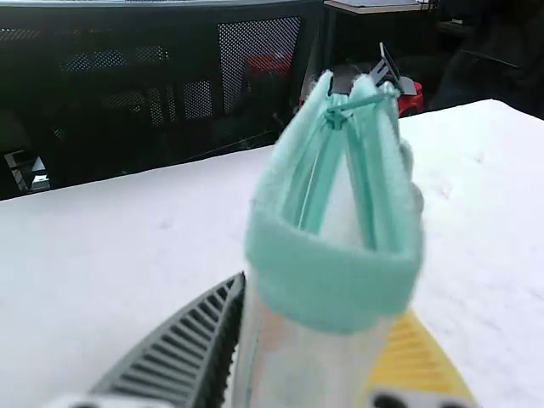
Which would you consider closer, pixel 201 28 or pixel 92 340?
pixel 92 340

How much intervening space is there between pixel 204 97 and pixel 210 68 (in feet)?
0.17

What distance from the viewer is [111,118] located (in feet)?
2.00

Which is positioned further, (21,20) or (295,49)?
(295,49)

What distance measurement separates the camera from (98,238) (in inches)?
14.81

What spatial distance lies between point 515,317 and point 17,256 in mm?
442

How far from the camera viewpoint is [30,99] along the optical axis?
535 mm

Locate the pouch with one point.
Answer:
(331,272)

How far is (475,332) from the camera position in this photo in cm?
30.2

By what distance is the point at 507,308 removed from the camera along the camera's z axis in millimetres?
322

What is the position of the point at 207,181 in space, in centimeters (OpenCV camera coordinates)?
(-7.7, -2.8, 44.7)

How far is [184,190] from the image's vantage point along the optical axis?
434 millimetres

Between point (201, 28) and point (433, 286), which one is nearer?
point (433, 286)

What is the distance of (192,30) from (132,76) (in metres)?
0.11

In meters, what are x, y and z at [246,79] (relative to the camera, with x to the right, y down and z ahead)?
(-0.048, -0.219, 0.670)

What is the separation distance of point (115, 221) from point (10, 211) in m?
0.12

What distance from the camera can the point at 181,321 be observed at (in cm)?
10.4

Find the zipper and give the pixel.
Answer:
(328, 170)

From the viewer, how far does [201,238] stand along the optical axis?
14.62 inches
